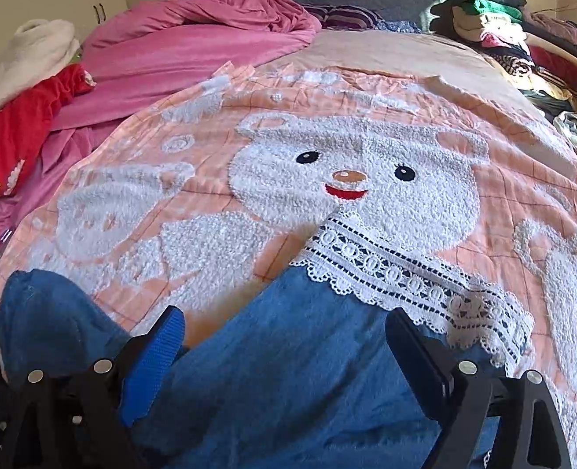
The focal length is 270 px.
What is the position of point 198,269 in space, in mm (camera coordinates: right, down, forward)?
(-80, 31, 229)

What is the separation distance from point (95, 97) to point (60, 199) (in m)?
0.285

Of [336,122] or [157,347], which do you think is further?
[336,122]

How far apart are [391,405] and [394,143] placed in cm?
28.3

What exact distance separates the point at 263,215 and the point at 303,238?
49 millimetres

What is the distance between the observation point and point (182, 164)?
0.337 metres

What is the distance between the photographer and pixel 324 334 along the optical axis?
0.156m

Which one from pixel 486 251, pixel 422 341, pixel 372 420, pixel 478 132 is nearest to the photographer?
pixel 422 341

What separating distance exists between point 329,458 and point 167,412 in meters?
0.094

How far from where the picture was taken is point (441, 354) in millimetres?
72

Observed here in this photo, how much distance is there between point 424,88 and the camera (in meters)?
0.475

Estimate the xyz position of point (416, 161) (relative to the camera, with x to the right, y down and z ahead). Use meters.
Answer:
(0.155, -0.088, 0.293)

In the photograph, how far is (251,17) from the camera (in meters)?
0.647

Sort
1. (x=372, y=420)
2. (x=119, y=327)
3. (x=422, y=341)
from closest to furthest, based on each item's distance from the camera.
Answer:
(x=422, y=341)
(x=372, y=420)
(x=119, y=327)

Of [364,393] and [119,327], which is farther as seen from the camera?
[119,327]

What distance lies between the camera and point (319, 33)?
1.126m

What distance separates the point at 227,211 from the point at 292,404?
19.6 centimetres

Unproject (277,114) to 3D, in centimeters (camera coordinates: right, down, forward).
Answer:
(-1.8, -19.4, 40.6)

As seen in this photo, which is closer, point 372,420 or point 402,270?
point 372,420

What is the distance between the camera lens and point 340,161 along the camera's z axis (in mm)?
303

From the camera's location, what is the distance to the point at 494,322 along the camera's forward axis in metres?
0.133

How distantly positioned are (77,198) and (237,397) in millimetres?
394

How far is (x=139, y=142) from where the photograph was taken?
445 mm
